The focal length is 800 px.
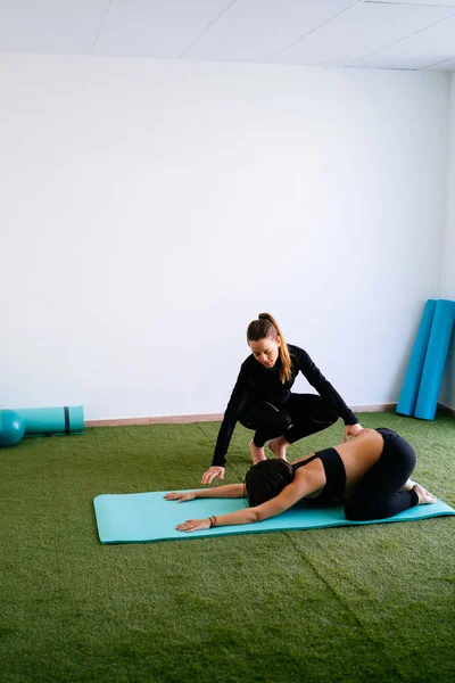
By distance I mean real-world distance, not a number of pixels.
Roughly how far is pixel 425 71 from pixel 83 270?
2758 mm

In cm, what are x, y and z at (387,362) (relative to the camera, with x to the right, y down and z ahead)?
(117, 15, 584)

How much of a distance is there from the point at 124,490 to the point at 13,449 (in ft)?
3.33

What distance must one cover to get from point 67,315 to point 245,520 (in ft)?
7.17

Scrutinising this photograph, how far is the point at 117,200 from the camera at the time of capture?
16.9 ft

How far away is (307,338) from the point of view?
563 cm

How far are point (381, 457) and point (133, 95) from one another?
287cm

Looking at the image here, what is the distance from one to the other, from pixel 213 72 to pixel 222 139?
0.43 metres

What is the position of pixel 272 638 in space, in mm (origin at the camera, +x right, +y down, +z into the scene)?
(149, 980, 2631)

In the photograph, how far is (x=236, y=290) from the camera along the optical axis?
5449mm

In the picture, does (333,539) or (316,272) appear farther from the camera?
(316,272)

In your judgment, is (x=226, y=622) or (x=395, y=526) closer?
(x=226, y=622)

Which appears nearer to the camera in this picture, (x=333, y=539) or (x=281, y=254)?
(x=333, y=539)

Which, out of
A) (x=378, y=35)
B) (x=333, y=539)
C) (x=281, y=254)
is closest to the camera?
(x=333, y=539)

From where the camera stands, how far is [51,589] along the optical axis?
2.96 meters

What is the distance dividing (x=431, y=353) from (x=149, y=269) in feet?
6.84

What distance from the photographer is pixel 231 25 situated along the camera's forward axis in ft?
14.1

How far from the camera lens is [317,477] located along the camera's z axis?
3555mm

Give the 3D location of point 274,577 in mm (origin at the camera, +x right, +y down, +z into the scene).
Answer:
(183, 916, 3086)

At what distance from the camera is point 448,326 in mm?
5617

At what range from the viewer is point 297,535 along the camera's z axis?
3.49m

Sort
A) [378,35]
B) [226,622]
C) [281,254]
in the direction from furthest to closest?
[281,254], [378,35], [226,622]

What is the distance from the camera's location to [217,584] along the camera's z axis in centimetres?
303
